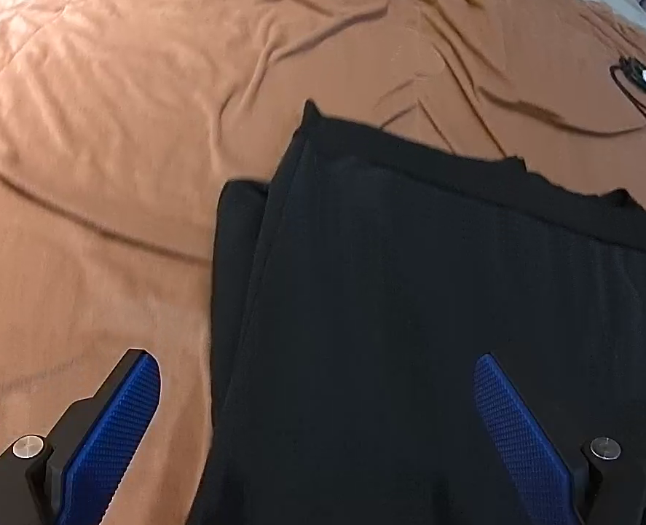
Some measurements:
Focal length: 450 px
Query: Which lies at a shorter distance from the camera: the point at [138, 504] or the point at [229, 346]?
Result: the point at [138, 504]
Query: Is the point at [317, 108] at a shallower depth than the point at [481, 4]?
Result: yes
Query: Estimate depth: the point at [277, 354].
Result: approx. 9.1 inches
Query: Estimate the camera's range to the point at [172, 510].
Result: approx. 7.5 inches
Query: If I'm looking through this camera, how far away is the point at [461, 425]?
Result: approx. 9.5 inches
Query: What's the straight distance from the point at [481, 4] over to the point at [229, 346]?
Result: approx. 19.0 inches
